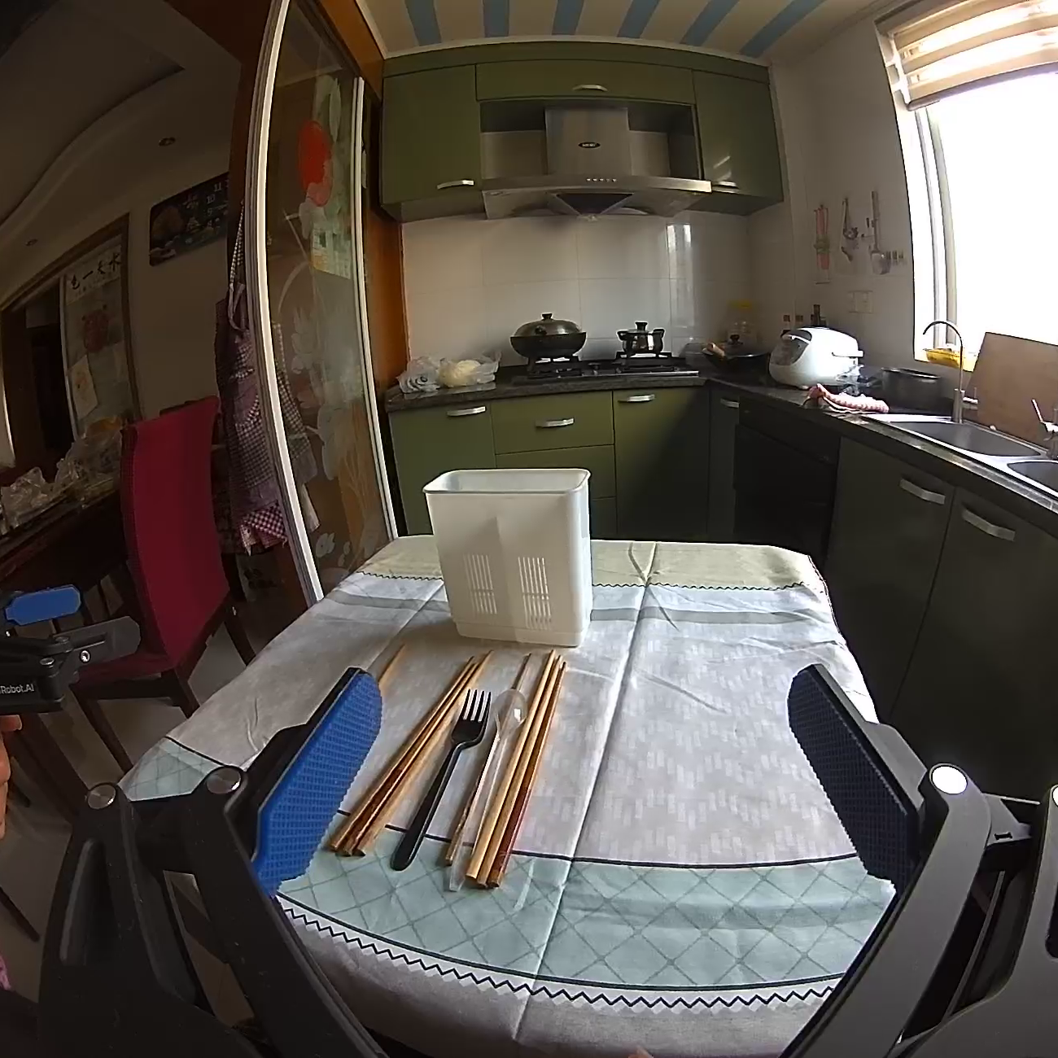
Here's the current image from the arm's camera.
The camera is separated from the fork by 36.7 centimetres.
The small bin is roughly 14.2 centimetres across.
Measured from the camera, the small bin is 43.0 centimetres away.
